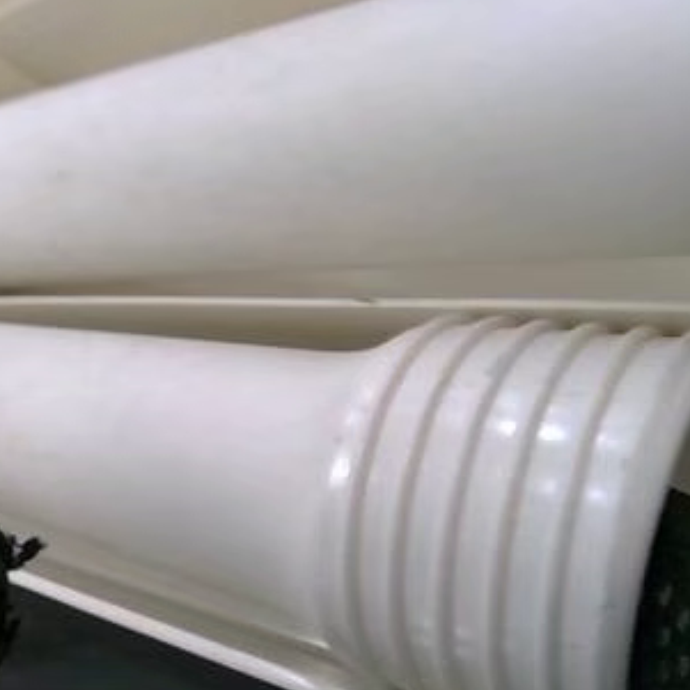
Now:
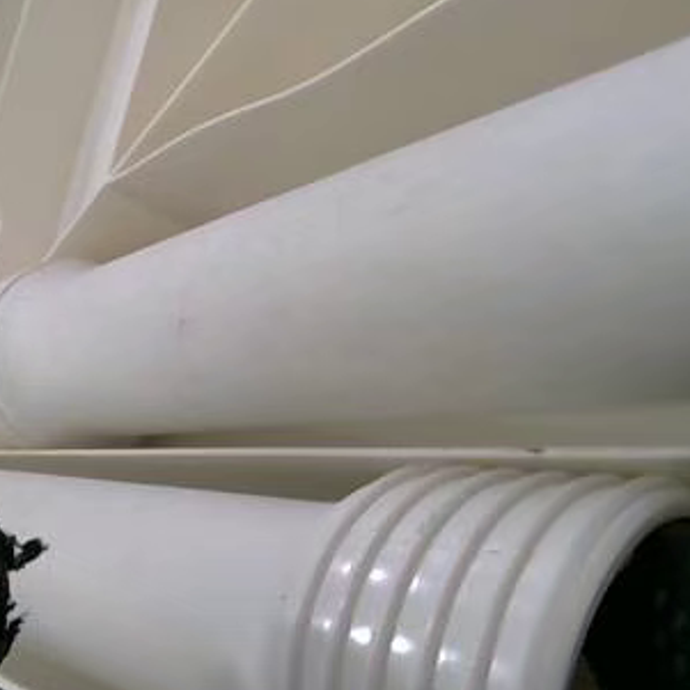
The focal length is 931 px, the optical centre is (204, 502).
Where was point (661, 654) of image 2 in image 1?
on the gripper
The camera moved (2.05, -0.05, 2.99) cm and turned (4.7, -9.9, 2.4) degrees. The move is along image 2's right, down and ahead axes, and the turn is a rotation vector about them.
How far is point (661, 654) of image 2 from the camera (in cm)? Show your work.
Same point in image 1: it moves with the camera, so can't triangulate
Depth ≈ 7.3 cm
